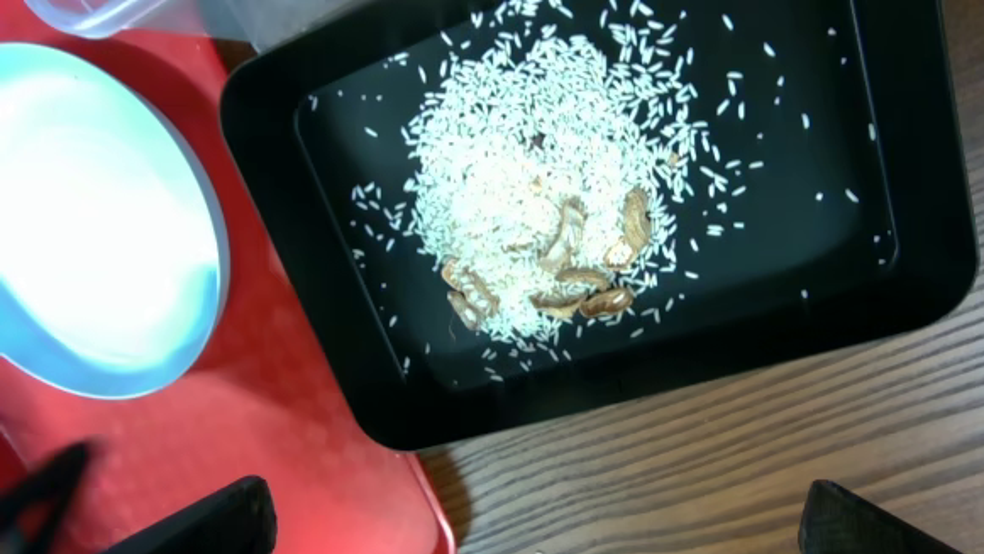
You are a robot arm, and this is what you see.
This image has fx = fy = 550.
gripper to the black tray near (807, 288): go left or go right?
right
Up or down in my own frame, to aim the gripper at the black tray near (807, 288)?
down
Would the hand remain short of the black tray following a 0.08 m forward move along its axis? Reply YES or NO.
YES
